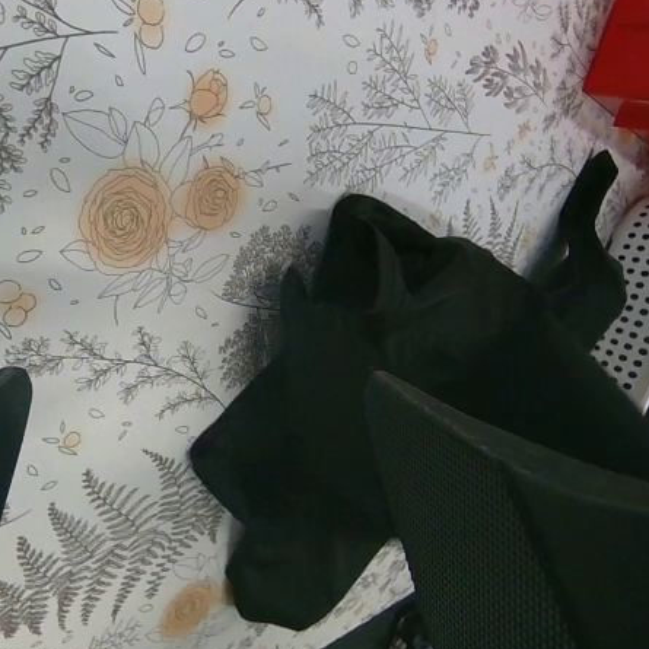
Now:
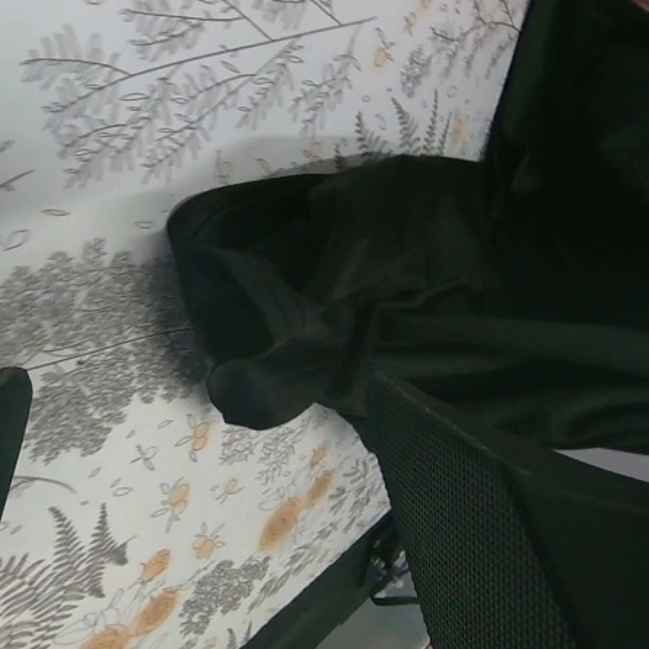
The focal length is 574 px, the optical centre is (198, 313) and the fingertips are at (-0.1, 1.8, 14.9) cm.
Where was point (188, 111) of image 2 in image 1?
[377, 158]
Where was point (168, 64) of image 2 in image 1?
[375, 124]
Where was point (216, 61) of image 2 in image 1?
[399, 131]
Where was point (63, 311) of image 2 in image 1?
[275, 270]
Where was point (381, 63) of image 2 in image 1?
[488, 168]
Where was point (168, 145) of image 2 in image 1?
[361, 176]
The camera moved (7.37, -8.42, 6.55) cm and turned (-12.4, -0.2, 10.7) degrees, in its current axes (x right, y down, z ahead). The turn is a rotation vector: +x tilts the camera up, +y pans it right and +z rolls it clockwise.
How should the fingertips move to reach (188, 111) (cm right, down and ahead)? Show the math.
In image 1: (377, 158)
Lens distortion: small
Without the rotation = (377, 158) rotated by (12.4, 0.2, -10.7) degrees = (349, -21)
Shift in x = 349 - 188 = 161 px
Pixels from centre = 349 - 198 = 151 px
Depth = (focal length * move right - pixels from centre * move ahead) / shift = (574 * 7.37 - 151 * 6.55) / 161 = (4230.38 - 989.05) / 161 = 3241.33 / 161 = 20.1 cm
Right of the camera = (x - centre x) * depth / focal length = (188 - 198) * 20.1 / 574 = -0.4 cm
Down from the camera = (y - centre y) * depth / focal length = (111 - 313) * 20.1 / 574 = -7.1 cm
From the fingertips = (right, down, depth) - fingertips = (-0.4, -7.1, 20.1) - (-0.1, 1.8, 14.9) = (-0.3, -8.9, 5.2) cm
Would closing now pinch that exact spot? no
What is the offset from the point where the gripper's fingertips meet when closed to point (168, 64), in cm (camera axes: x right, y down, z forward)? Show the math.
In image 1: (375, 124)
Lens distortion: small
Without the rotation = (375, 124) rotated by (12.4, 0.2, -10.7) degrees = (342, -61)
Shift in x = 342 - 168 = 174 px
Pixels from centre = 342 - 198 = 144 px
Depth = (focal length * move right - pixels from centre * move ahead) / shift = (574 * 7.37 - 144 * 6.55) / 174 = (4230.38 - 943.2) / 174 = 3287.18 / 174 = 18.9 cm
Right of the camera = (x - centre x) * depth / focal length = (168 - 198) * 18.9 / 574 = -1.0 cm
Down from the camera = (y - centre y) * depth / focal length = (64 - 313) * 18.9 / 574 = -8.2 cm
From the fingertips = (right, down, depth) - fingertips = (-1.0, -8.2, 18.9) - (-0.1, 1.8, 14.9) = (-0.9, -10.0, 4.0) cm
Would closing now pinch that exact spot? no
